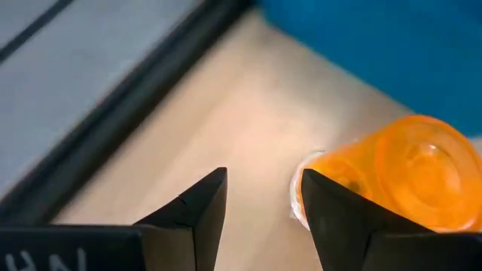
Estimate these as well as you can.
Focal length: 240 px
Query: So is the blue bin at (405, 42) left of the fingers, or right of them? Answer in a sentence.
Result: To grasp the blue bin at (405, 42), the jaws have to slide right.
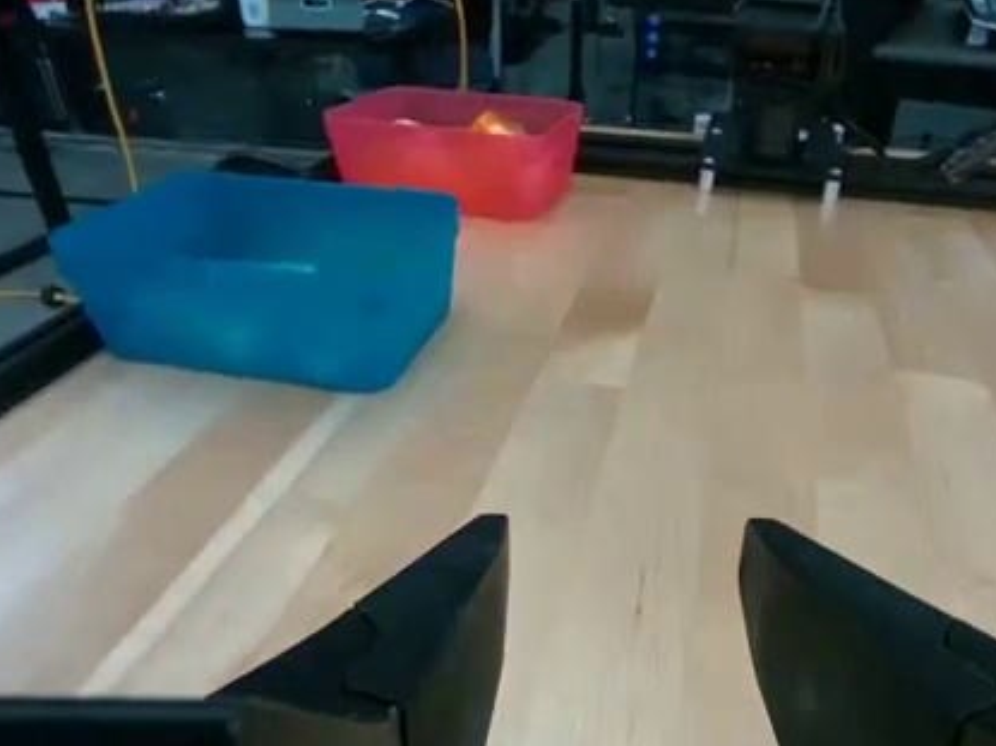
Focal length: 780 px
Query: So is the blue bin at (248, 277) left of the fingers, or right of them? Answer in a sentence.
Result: To grasp the blue bin at (248, 277), the jaws have to slide left.
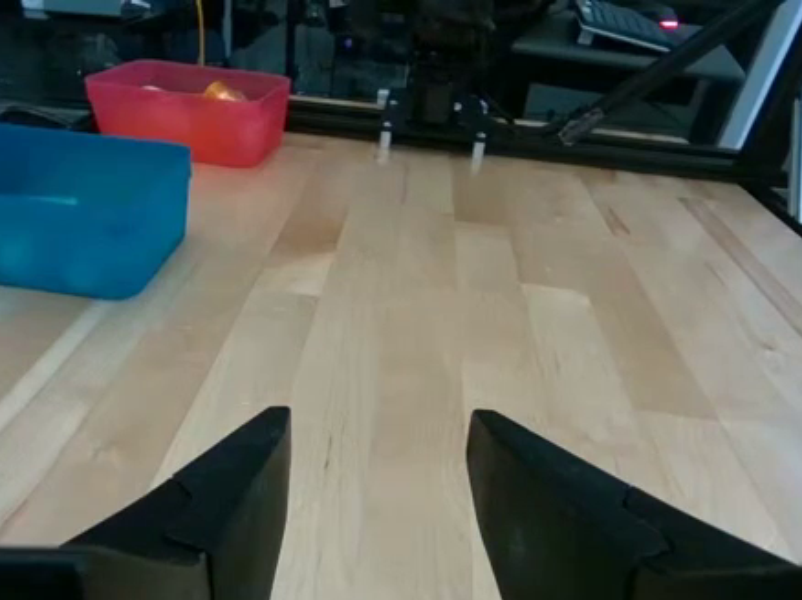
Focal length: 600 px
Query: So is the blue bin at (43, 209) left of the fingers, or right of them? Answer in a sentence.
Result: To grasp the blue bin at (43, 209), the jaws have to slide left.
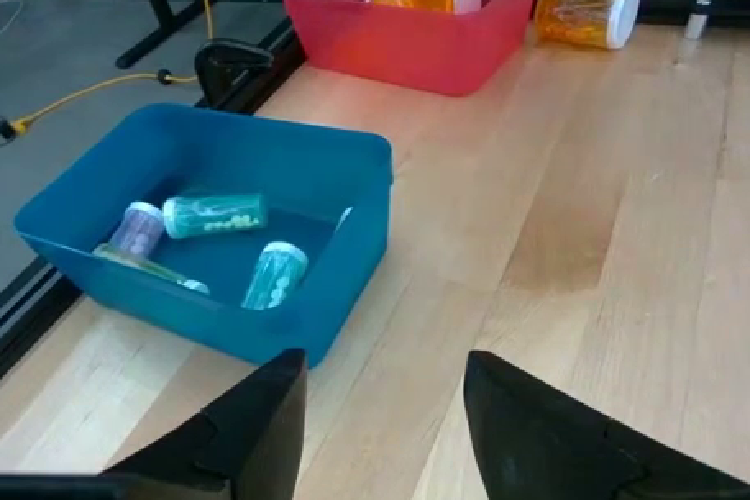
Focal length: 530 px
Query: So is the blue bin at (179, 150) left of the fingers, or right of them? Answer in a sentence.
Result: To grasp the blue bin at (179, 150), the jaws have to slide left.
